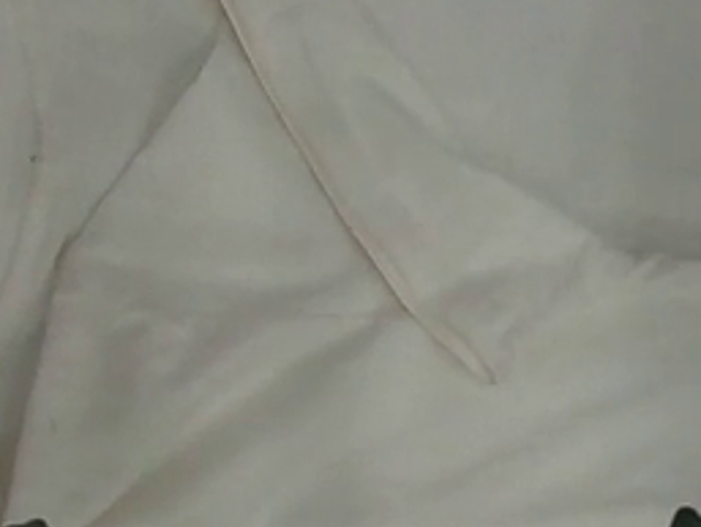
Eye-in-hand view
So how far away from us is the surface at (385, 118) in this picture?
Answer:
407 mm
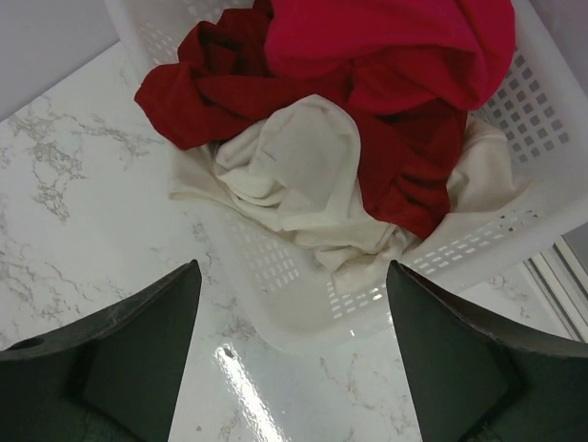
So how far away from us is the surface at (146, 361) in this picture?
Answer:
97 mm
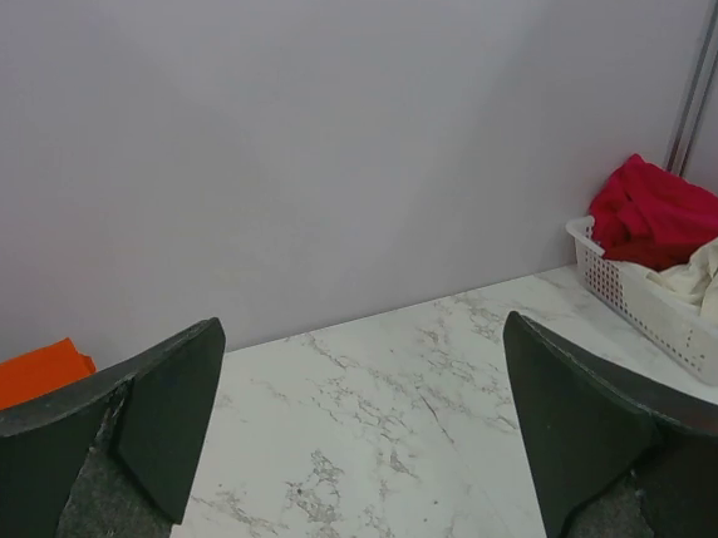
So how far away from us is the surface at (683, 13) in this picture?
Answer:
710 mm
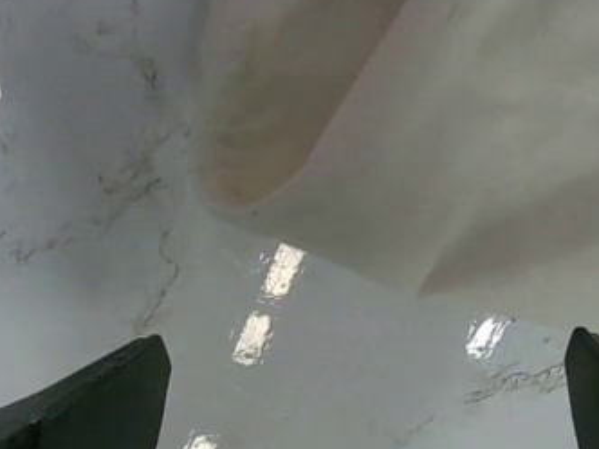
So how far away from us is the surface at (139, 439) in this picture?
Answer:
134 mm
